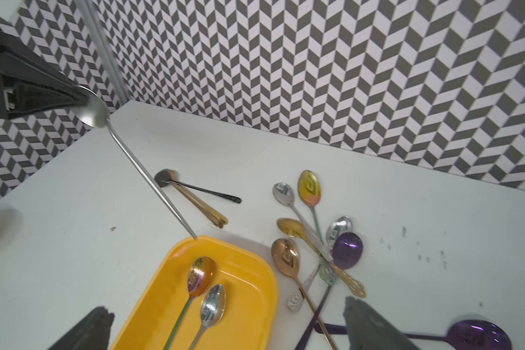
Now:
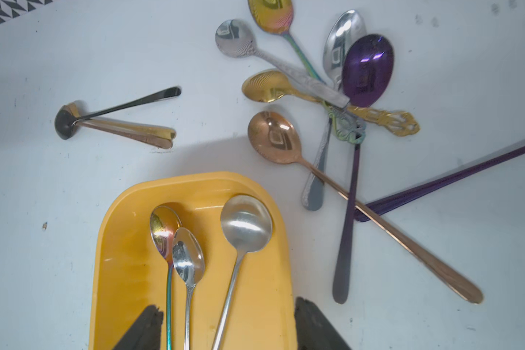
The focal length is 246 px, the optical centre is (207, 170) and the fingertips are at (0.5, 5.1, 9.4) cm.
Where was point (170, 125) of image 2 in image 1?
[226, 216]
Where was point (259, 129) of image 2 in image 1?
[280, 246]
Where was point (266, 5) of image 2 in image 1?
[307, 189]
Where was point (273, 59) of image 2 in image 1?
[300, 216]
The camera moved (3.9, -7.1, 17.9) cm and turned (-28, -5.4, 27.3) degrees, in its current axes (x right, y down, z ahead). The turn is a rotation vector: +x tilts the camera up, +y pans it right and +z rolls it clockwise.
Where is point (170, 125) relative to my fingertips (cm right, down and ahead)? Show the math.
In image 1: (226, 216)
Lens distortion: small, but non-square pixels can throw off triangulation
Estimated depth: about 28.2 cm
Right of the camera: about -4.4 cm
Down from the camera: about -4.9 cm
Offset = (right, down, depth) - fingertips = (-4.4, -4.9, 28.2) - (0.5, 5.1, 9.4) = (-4.9, -10.0, 18.8) cm
Between the fingers? no
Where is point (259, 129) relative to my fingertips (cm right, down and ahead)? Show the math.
In image 1: (280, 246)
Lens distortion: small, but non-square pixels can throw off triangulation
Estimated depth: about 23.0 cm
Right of the camera: about 4.8 cm
Down from the camera: about -3.6 cm
Offset = (right, down, depth) - fingertips = (4.8, -3.6, 23.0) - (0.5, 5.1, 9.4) = (4.3, -8.7, 13.6) cm
Between the fingers? no
